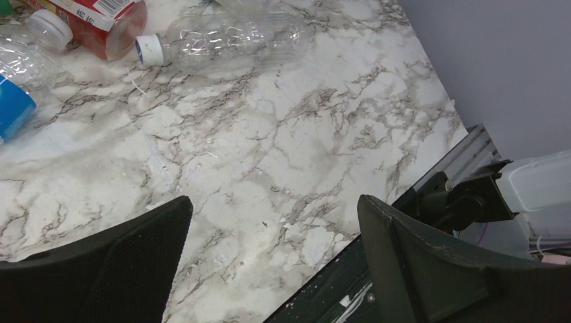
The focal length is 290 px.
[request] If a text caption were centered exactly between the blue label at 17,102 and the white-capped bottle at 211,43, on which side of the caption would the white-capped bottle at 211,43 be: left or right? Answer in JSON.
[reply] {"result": "right"}
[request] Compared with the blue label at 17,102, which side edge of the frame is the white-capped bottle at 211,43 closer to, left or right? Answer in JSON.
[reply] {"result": "right"}
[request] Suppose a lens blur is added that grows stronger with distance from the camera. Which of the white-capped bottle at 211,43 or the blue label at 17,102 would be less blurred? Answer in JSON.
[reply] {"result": "the blue label"}
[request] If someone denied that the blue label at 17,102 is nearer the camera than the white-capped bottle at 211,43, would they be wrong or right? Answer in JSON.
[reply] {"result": "wrong"}
